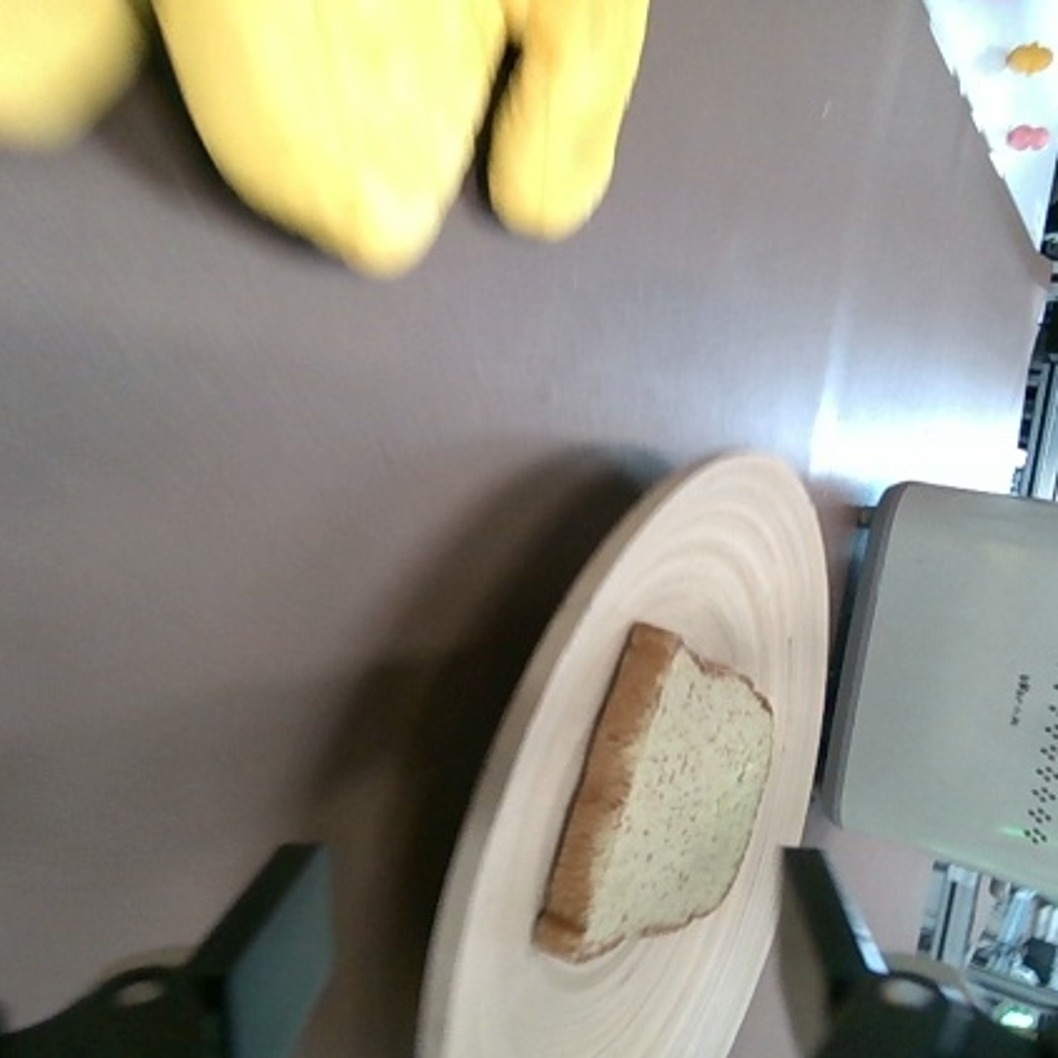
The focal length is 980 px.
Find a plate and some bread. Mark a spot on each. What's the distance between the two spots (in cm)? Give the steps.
Plate: pixel (545, 1049), depth ≈ 29.6 cm
Bread: pixel (680, 753), depth ≈ 29.6 cm
Gap across the image ≈ 10.0 cm
Depth gap = 29.6 − 29.6 = 0.0 cm
Total distance = √(gap across the image² + depth gap²) = √(10.0² + 0.0²) = 10.0 cm
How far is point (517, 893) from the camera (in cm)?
24.4
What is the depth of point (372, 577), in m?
0.24
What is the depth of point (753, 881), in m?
0.44
